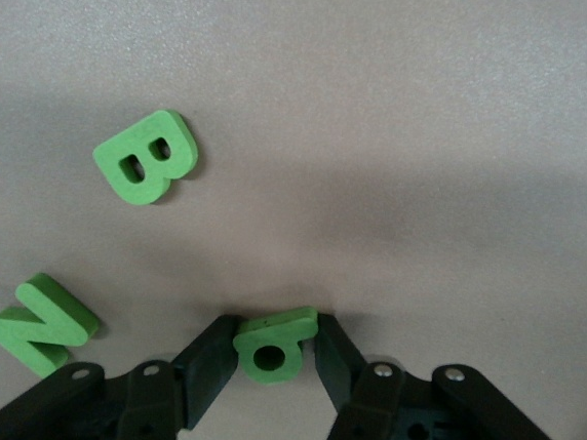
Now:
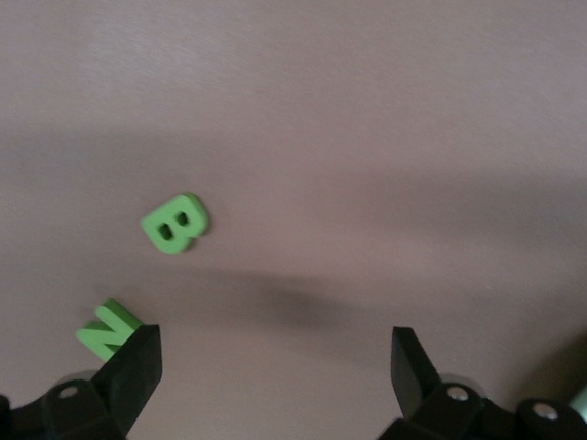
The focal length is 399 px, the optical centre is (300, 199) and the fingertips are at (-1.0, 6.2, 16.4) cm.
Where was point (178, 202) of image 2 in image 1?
[155, 122]
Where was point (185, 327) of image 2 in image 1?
[152, 321]
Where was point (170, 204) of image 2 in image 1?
[143, 125]
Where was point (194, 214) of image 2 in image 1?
[179, 142]
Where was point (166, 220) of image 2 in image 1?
[135, 150]
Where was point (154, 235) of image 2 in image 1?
[114, 174]
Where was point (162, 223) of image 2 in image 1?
[128, 154]
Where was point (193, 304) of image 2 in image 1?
[168, 284]
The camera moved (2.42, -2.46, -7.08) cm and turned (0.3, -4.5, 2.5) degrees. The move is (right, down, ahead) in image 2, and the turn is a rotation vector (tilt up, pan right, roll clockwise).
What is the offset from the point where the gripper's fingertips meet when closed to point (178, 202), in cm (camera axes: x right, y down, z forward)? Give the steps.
Same point in image 1: (155, 122)
Lens distortion: small
With the camera's turn undone = (155, 122) rotated by (-0.3, 4.5, -2.5) degrees = (187, 132)
Disparity in y = 132 - 202 = -70 px
Pixels from centre = 132 - 199 = -67 px
Depth = (focal length × move down - pixels from centre × move ahead) / disparity = (399 × (-2.46) - (-67) × (-7.08)) / (-70) = (-981.54 - 474.36) / (-70) = -1455.9 / (-70) = 20.8 cm
Right of the camera = (x - centre x) × depth / focal length = (178 - 300) × 20.8 / 399 = -6.4 cm
Down from the camera = (y - centre y) × depth / focal length = (202 - 199) × 20.8 / 399 = 0.2 cm
Offset = (right, down, depth) - fingertips = (-6.4, 0.2, 20.8) - (-1.0, 6.2, 16.4) = (-5.4, -6.0, 4.4) cm
Between the fingers? no
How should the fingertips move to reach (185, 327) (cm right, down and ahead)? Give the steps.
Same point in image 1: (152, 321)
Lens distortion: small
With the camera's turn undone = (152, 321) rotated by (-0.3, 4.5, -2.5) degrees = (192, 326)
Disparity in x = 192 - 185 = 7 px, too small to triangulate
Depth ≈ 22.8 cm
Right of the camera ≈ -6.7 cm
Down from the camera ≈ 7.4 cm
Offset = (right, down, depth) - fingertips = (-6.7, 7.4, 22.8) - (-1.0, 6.2, 16.4) = (-5.7, 1.2, 6.4) cm
Between the fingers? no
